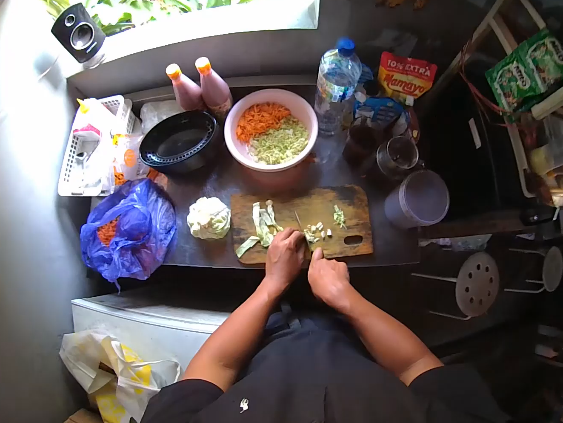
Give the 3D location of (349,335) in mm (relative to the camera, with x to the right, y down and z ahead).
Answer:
(132, 239, 451)

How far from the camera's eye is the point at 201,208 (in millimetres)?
610

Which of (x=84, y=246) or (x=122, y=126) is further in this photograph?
(x=122, y=126)

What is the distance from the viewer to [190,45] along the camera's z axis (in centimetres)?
53.3

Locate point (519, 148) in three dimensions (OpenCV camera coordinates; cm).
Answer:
(55.0, -14.1, 40.0)

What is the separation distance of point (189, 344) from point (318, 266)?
1.182ft

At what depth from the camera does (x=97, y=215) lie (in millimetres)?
568

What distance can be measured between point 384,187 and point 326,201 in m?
0.197

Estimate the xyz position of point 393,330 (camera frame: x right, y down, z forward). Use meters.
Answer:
(0.193, 0.205, 0.387)

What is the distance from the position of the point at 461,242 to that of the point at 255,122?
1.041m

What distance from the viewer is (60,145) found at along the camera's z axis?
541mm

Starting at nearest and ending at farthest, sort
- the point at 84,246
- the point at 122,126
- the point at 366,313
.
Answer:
the point at 366,313 → the point at 84,246 → the point at 122,126

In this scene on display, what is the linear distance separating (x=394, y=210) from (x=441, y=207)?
14.5cm

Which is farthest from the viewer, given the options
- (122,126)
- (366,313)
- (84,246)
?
(122,126)

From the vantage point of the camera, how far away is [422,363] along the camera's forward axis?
1.123 ft

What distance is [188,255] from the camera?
65.6 centimetres

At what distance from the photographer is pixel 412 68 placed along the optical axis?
48.3cm

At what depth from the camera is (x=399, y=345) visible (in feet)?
1.220

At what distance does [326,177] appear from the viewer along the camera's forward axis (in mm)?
683

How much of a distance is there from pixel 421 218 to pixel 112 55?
89.8cm

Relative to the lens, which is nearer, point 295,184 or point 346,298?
point 346,298

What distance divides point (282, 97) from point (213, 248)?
1.433 ft
